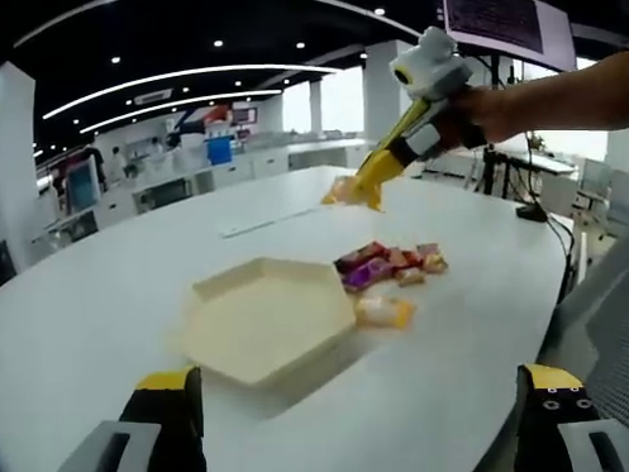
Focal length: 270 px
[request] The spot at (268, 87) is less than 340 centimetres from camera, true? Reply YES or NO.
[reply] NO
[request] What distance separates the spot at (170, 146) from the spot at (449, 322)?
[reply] The distance of the spot at (170, 146) from the spot at (449, 322) is about 719.3 centimetres.
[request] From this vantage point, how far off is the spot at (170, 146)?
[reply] The spot at (170, 146) sits 583.1 centimetres from the camera.
